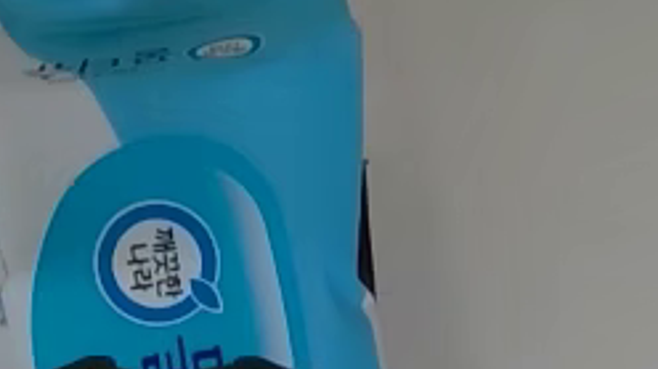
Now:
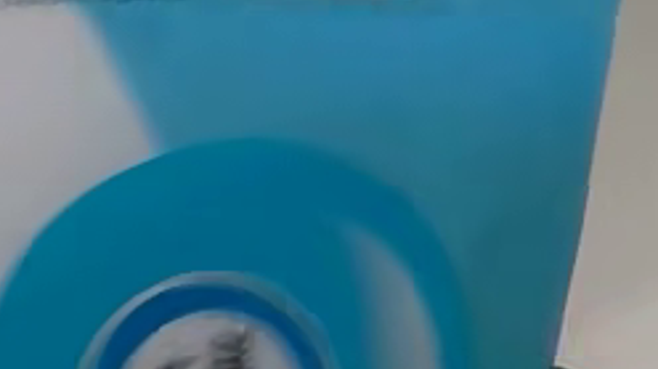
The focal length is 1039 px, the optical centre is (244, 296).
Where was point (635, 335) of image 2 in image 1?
out of view
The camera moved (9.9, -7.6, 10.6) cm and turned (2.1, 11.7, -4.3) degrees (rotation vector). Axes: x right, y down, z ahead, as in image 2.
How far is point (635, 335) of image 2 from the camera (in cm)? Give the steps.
In image 1: out of view, so can't triangulate
Depth ≈ 15.3 cm
